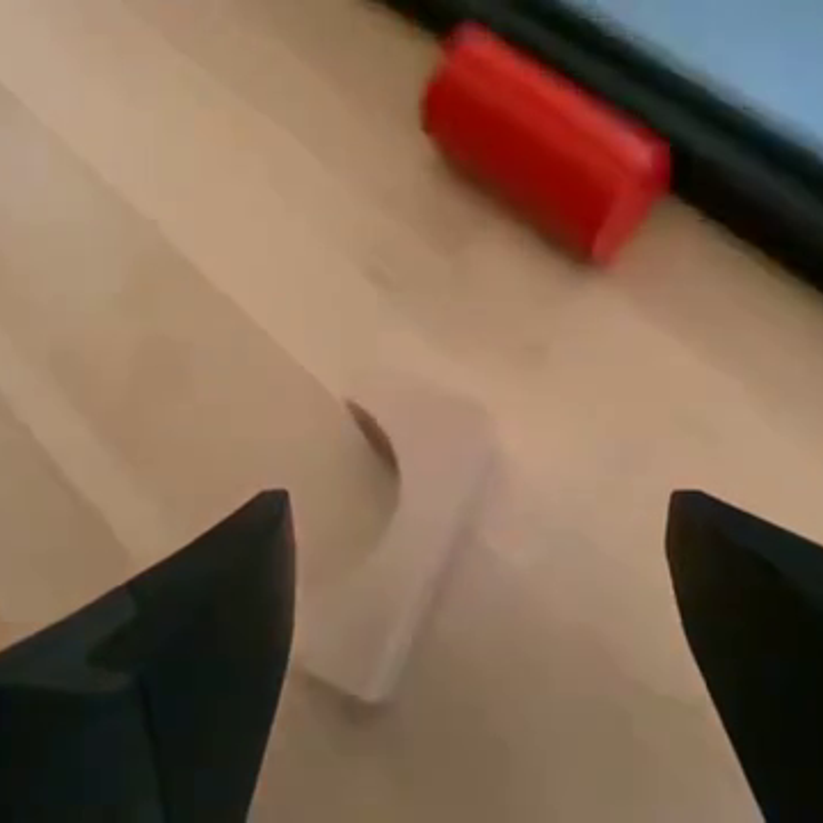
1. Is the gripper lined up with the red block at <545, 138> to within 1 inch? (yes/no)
no
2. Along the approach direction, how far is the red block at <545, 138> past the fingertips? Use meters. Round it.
0.09 meters
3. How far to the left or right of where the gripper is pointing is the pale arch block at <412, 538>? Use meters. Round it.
0.01 meters to the left
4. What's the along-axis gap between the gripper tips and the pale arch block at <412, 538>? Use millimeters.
54 millimeters
